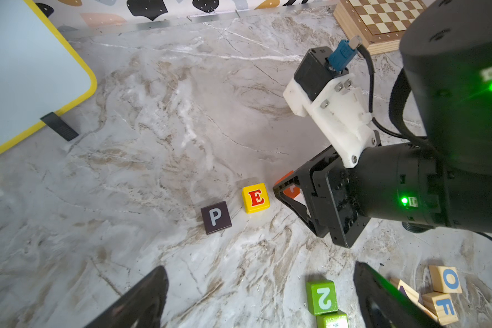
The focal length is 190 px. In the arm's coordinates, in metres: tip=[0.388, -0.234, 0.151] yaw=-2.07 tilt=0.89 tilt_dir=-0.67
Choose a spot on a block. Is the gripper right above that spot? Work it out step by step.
Block: pixel (320, 290)
Where the gripper would land: (239, 262)
Error right in the picture ≈ 0.093 m
Error up in the picture ≈ -0.028 m
Picture right, in the arm's axes = (cos(yaw), sin(yaw)) = (cos(-2.07), sin(-2.07)) = (-0.479, -0.878)
Picture up, in the arm's axes = (-sin(yaw), cos(yaw)) = (0.878, -0.479)
Move = error right · picture right + error up · picture up = 0.093 · (-0.479, -0.878) + (-0.028) · (0.878, -0.479) = (-0.069, -0.068) m
Target = tip + move = (0.388, -0.234) + (-0.069, -0.068) = (0.319, -0.302) m
Distance to move = √((-0.069)² + (-0.068)²) = 0.097 m
Lined up (within 0.02 m)? 0.097 ≥ 0.02, so no
